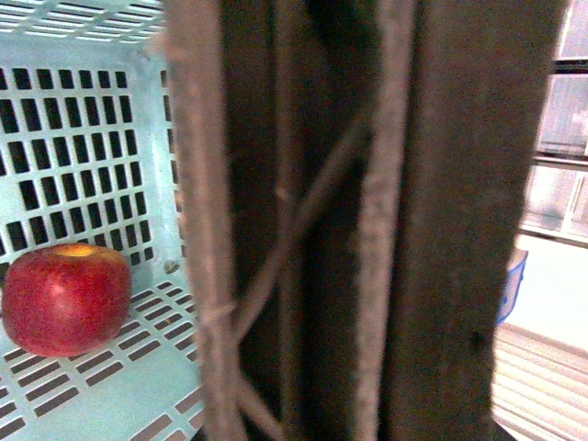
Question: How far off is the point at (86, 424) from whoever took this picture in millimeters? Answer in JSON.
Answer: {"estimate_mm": 215}

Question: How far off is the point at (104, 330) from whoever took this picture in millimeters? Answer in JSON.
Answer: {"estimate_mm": 251}

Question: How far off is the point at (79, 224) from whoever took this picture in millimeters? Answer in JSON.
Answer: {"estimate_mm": 280}

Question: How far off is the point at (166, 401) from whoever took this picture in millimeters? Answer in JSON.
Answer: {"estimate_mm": 234}

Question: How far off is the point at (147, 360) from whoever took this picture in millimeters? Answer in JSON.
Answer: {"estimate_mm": 261}

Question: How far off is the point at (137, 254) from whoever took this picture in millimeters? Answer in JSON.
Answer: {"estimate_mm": 321}

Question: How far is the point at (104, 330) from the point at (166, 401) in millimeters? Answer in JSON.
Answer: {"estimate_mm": 66}

